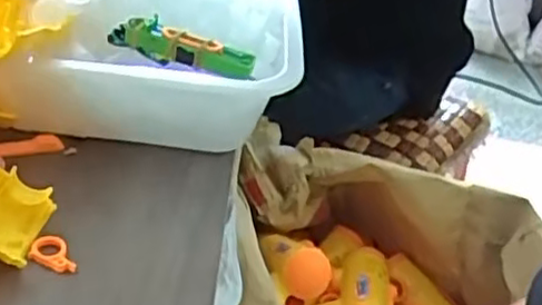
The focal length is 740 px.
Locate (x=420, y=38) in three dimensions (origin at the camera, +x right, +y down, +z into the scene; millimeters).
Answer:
(216, -168, 1117)

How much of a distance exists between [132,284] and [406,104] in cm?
78.3

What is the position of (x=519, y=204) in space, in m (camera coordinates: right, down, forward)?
(0.264, 0.056, 0.828)

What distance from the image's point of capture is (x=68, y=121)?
61.0 centimetres

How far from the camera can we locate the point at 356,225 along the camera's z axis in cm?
101.0

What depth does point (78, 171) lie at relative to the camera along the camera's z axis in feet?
1.947

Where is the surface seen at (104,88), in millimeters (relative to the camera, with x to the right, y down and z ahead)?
(-132, -51, 573)

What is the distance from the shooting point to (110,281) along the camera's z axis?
1.644 feet

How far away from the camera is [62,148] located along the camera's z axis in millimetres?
613

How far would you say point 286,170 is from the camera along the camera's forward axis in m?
0.942

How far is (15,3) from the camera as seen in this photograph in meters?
0.576

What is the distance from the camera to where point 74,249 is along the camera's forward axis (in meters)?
0.511

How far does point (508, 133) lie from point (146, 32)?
1696 millimetres

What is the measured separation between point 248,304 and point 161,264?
21.0 centimetres

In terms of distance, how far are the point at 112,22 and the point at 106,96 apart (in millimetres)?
76

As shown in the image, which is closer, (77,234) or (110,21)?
(77,234)

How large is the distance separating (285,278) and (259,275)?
0.374 ft

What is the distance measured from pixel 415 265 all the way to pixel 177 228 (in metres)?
0.506

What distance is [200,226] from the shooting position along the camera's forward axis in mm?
561

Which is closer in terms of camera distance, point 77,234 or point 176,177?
point 77,234
